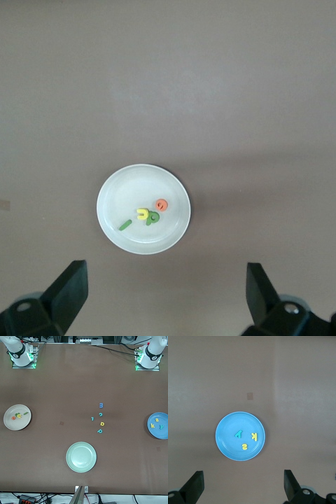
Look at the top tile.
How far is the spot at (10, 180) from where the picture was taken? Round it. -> 24 inches
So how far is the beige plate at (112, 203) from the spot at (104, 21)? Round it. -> 15 inches
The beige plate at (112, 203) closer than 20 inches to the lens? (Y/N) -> N
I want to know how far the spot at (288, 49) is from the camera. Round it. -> 20 inches
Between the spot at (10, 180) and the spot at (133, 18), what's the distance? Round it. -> 17 inches
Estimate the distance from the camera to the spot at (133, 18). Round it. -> 21 inches
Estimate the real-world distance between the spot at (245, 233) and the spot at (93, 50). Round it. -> 20 inches
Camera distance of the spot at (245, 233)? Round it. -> 23 inches
